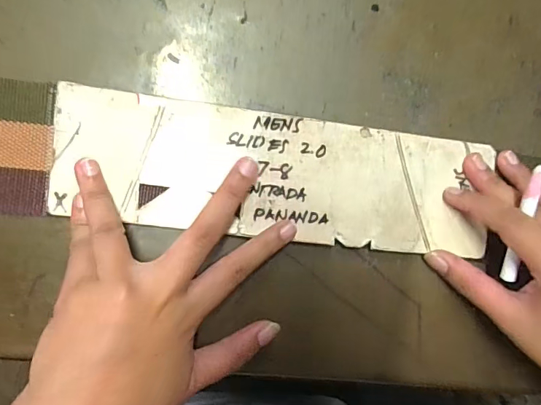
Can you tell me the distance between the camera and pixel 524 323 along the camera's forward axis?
0.819ft

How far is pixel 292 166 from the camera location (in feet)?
0.861

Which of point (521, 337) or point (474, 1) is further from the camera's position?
point (474, 1)

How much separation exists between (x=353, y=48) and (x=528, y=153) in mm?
140

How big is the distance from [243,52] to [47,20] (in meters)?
0.112

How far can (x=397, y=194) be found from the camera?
0.275 m

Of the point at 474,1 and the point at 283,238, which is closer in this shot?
the point at 283,238

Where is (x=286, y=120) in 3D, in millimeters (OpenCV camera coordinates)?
(9, -49, 257)

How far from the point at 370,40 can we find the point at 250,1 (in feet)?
0.258

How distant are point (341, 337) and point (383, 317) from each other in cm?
3.0

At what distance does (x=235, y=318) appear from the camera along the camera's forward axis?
266 millimetres

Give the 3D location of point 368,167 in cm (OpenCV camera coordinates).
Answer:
(6.2, -2.2, 27.1)

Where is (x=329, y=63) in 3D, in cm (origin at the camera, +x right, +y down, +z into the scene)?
(3.7, -8.7, 27.0)

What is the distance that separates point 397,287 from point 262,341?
0.100 m

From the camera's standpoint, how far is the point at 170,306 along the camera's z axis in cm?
21.6

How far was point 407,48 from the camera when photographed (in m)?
0.277

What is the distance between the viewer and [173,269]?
21.7cm

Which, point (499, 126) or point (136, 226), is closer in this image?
point (136, 226)

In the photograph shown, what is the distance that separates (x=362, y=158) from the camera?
0.269m

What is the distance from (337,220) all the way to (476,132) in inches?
4.48

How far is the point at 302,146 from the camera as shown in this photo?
262 mm
